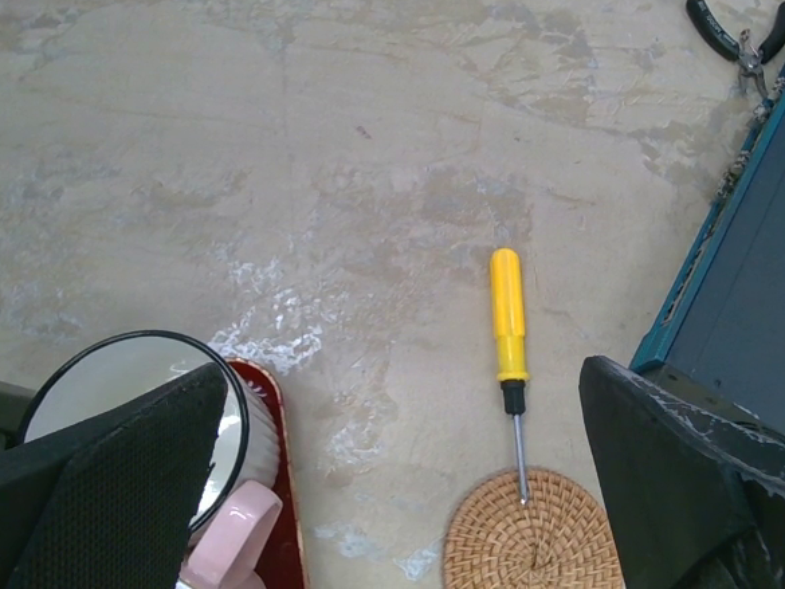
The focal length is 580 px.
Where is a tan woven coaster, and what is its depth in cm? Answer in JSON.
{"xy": [536, 545], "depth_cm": 31.1}
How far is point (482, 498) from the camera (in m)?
0.32
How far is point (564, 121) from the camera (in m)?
0.40
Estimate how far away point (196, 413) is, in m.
0.13
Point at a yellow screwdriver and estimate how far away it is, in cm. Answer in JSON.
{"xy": [509, 324], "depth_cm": 33.8}
